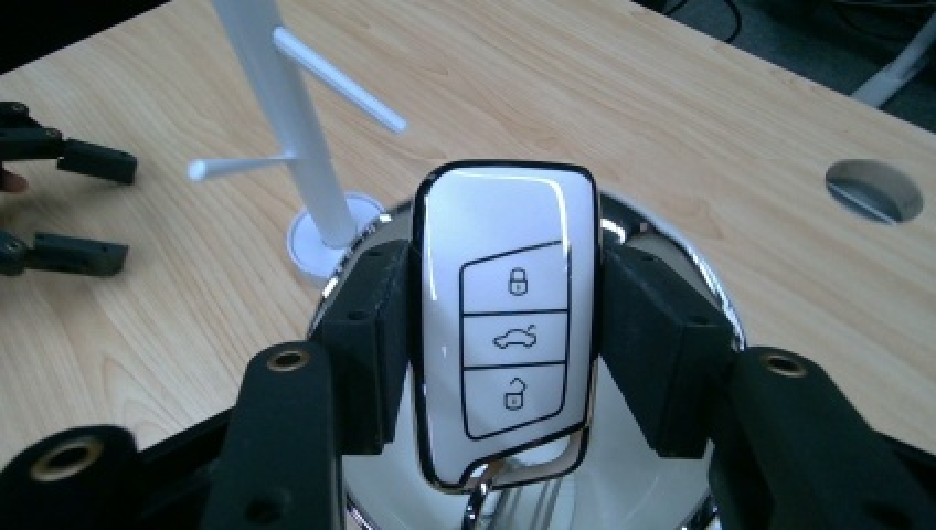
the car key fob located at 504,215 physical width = 3.5 cm
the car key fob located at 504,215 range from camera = 9.8 cm
